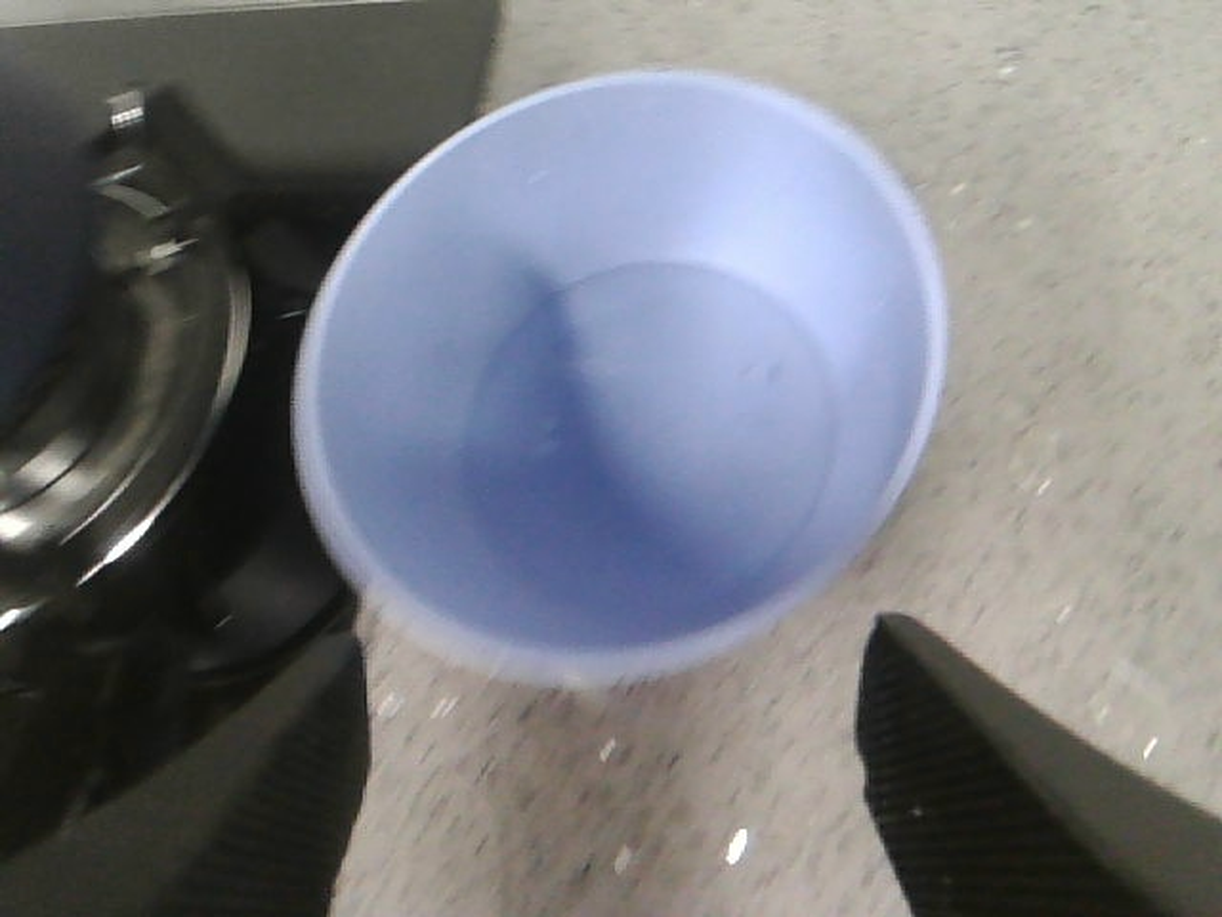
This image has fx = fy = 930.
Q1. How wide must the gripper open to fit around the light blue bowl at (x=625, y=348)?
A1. 15.2 cm.

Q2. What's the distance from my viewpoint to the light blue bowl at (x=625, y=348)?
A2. 27.3 cm.

